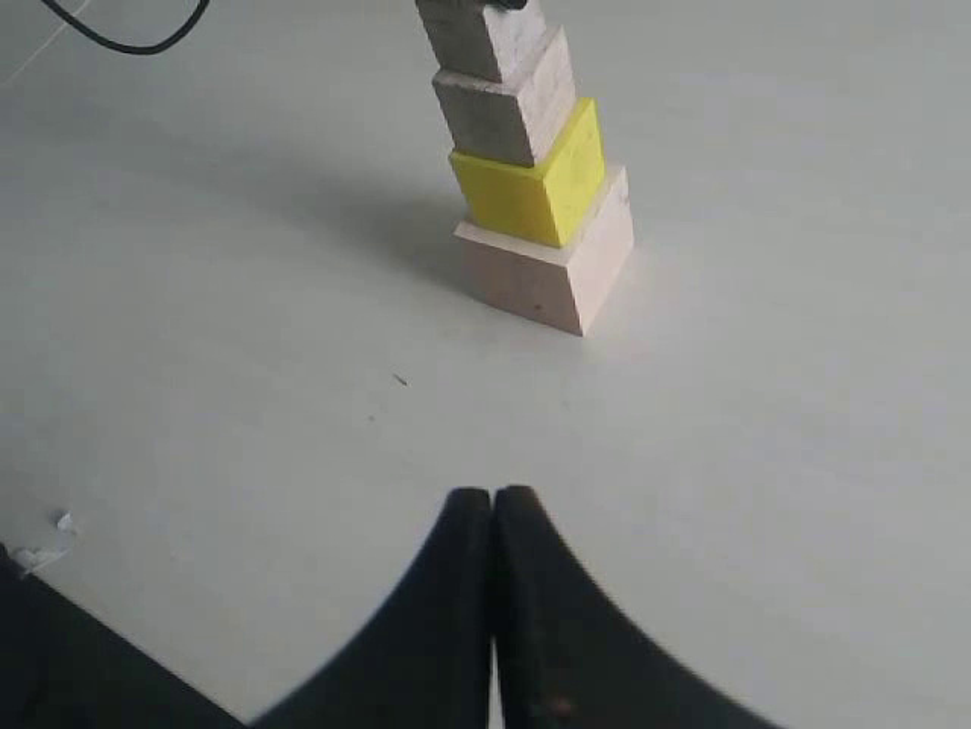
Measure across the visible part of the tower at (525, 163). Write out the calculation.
Actual span ≈ 8.4 cm
Edge pixels: (456, 175), (601, 150)
Span in the image = √((601 − 456)² + (175 − 150)²) = 147 px
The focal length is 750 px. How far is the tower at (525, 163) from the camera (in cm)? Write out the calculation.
Depth = focal length × actual span / span in the image = 750 × 8.4 / 147 = 42.9 cm
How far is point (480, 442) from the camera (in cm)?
47.0
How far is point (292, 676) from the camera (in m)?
0.424
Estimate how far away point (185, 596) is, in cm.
46.5
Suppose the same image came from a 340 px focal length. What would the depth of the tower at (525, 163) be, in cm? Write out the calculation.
Depth = focal length × actual span / span in the image = 340 × 8.4 / 147 = 19.4 cm
